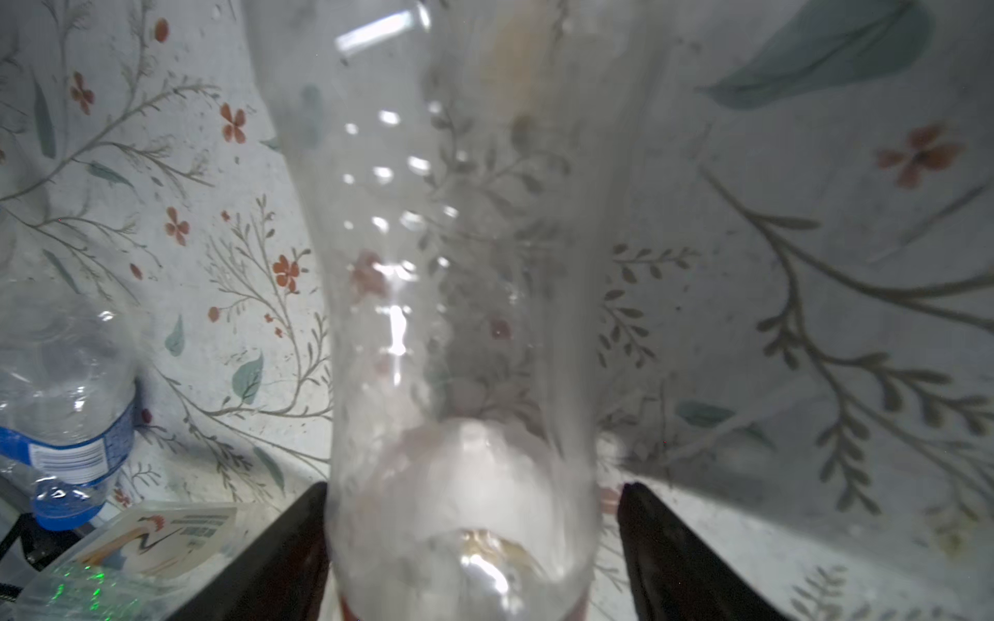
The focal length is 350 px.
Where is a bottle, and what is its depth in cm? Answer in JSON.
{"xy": [70, 406], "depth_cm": 14.5}
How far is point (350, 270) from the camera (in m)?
0.119
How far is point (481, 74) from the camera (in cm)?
8.8
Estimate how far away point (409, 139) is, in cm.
10.0
